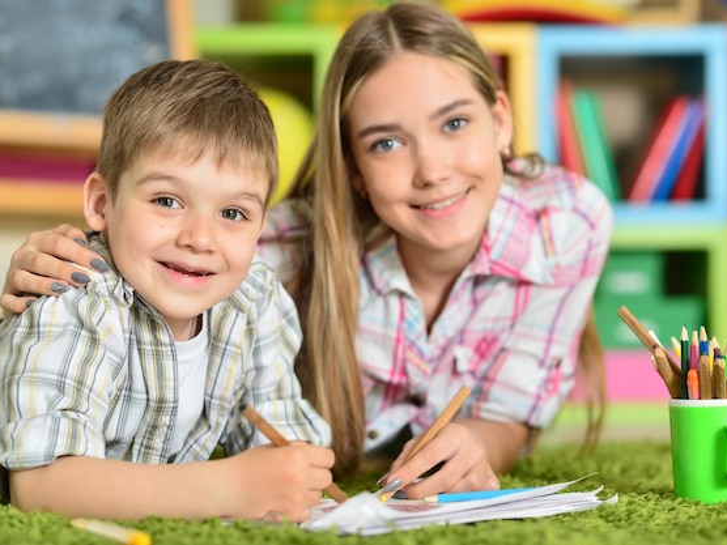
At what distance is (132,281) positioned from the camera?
1048 millimetres

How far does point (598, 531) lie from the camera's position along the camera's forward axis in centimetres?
90

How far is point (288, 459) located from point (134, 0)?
5.31 feet

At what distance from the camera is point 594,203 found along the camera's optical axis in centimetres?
155

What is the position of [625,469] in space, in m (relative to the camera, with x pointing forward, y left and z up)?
(1.34, -0.33, -0.25)

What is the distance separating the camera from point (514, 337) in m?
1.49

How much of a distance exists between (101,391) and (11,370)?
8 cm

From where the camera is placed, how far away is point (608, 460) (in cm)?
147

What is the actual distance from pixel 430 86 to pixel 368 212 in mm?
236

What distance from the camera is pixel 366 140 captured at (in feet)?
4.54

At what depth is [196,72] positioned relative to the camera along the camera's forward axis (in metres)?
1.11

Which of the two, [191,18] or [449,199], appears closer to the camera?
[449,199]

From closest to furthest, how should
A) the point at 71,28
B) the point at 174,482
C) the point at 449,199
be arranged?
the point at 174,482 → the point at 449,199 → the point at 71,28

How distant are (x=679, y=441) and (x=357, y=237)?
579mm

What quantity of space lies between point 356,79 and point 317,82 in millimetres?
1047

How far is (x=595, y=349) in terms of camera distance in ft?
5.27

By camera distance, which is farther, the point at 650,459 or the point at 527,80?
the point at 527,80

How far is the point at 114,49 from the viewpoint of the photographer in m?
2.29

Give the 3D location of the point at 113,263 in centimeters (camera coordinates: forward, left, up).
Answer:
(109, 25, 1)

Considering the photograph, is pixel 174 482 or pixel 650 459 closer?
pixel 174 482

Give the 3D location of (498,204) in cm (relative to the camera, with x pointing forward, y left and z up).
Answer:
(151, -19, 10)

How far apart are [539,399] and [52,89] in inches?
51.3

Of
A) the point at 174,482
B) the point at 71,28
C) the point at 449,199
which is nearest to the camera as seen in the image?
the point at 174,482
